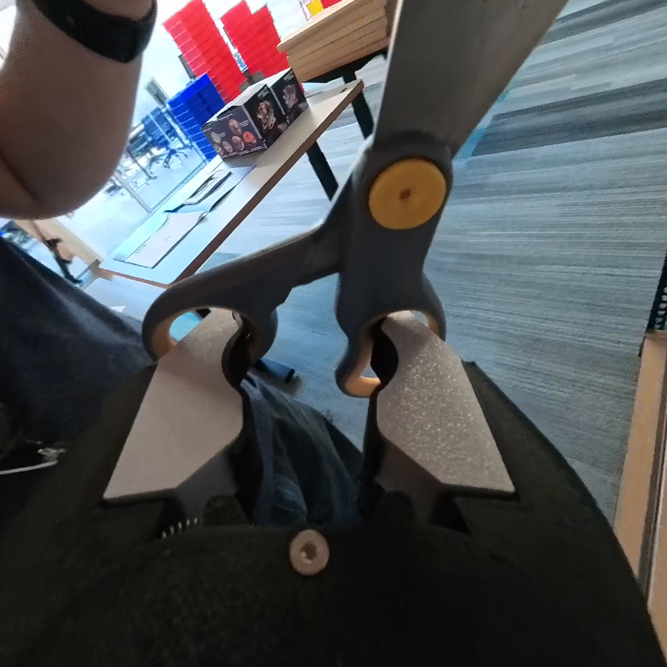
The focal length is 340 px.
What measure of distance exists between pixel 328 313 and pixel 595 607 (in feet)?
5.63

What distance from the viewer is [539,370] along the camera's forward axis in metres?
1.15

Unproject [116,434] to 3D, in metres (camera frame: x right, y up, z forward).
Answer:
(-0.047, -0.021, 0.071)

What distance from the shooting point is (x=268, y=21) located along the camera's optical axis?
430.2 centimetres

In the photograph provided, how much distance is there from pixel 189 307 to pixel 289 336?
5.549ft

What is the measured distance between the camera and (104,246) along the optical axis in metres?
4.18

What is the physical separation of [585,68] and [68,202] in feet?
9.57

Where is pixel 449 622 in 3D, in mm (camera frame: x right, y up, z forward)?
(15, -37, 46)

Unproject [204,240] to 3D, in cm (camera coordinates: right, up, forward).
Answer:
(-42.7, 30.8, 107.4)

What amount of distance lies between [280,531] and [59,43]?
27.3 cm

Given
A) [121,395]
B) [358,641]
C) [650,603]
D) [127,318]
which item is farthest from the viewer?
[650,603]

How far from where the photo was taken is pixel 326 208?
2.48m

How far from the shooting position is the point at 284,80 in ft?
4.57

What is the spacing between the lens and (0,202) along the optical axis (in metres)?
0.26

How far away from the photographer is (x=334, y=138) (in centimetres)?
326.4

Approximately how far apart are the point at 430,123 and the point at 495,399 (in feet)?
0.21

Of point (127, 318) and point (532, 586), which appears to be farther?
point (127, 318)

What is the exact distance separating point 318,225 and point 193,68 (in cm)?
603.2

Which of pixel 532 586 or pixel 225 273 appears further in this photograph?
pixel 225 273

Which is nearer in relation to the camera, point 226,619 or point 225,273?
point 226,619

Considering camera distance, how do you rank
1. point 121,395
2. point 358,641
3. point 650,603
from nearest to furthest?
1. point 358,641
2. point 121,395
3. point 650,603

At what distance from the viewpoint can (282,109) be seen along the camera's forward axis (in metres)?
1.42

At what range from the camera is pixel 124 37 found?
0.18m
